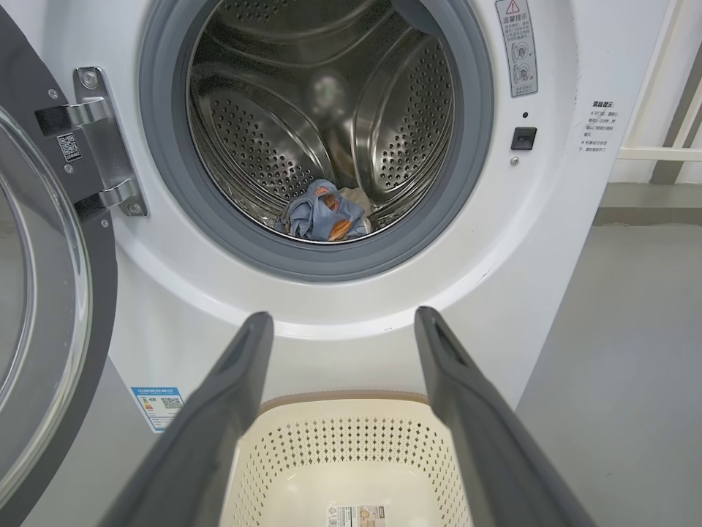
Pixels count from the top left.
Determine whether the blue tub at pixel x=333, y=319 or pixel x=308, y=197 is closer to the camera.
Blue tub not found
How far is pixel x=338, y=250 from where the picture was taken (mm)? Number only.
422
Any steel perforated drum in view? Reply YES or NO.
YES
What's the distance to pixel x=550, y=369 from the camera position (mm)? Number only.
663
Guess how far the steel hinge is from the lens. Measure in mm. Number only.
296
